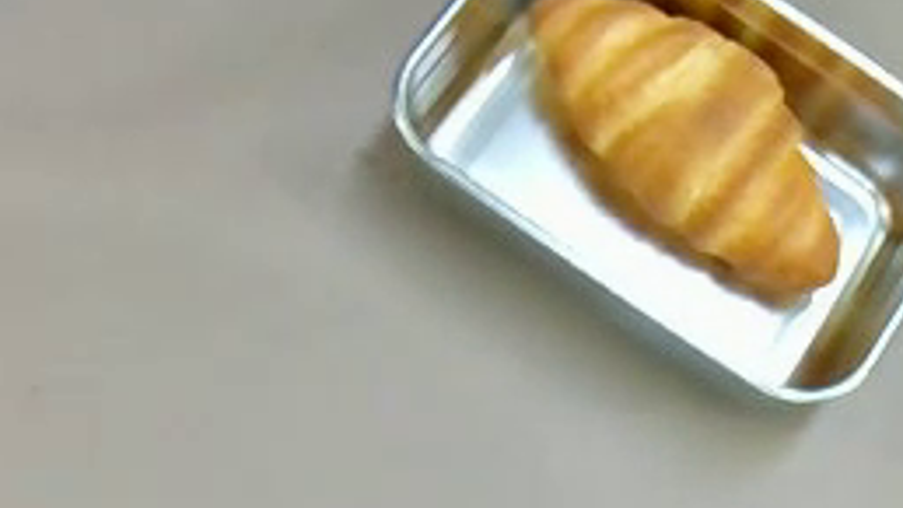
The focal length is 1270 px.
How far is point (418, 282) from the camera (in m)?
0.452
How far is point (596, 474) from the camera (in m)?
0.449
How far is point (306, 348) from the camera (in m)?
0.440
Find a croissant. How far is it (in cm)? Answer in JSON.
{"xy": [684, 134], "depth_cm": 43.6}
